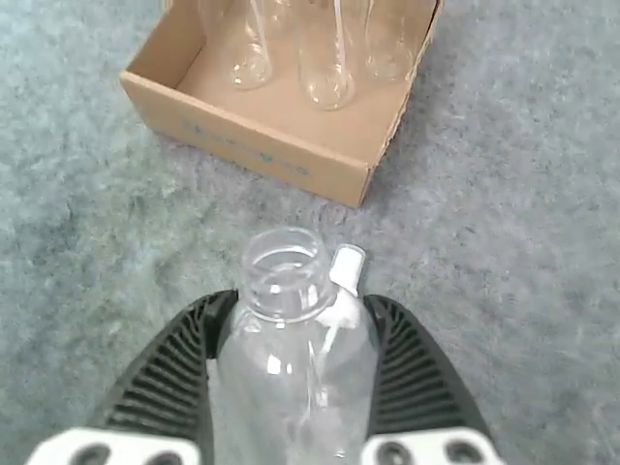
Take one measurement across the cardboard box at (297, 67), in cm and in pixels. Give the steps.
True size ≈ 16.5 cm
Edges: (161, 18), (405, 106)
Size in the image = √((405 - 161)² + (106 - 18)²) = 259 px
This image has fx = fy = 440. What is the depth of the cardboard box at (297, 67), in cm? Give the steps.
Distance = focal length × true size / size in the image = 440 × 16.5 / 259 = 28.0 cm
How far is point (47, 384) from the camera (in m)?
0.239
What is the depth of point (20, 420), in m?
0.231
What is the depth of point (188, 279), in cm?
26.3
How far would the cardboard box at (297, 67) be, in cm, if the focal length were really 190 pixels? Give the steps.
Distance = focal length × true size / size in the image = 190 × 16.5 / 259 = 12.1 cm
